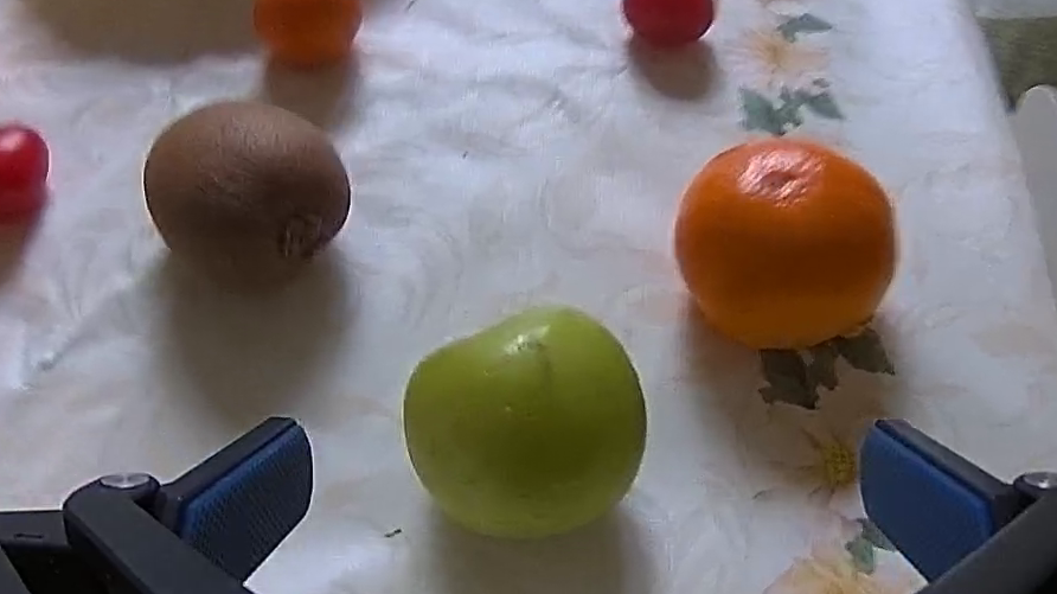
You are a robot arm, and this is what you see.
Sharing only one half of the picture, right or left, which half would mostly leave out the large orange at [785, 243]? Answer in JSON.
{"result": "left"}
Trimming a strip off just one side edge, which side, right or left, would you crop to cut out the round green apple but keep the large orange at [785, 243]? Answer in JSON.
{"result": "left"}
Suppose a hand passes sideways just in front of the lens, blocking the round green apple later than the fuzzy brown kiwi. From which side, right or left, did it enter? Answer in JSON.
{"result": "left"}
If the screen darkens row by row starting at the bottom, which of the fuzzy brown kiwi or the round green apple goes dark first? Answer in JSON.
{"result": "the round green apple"}
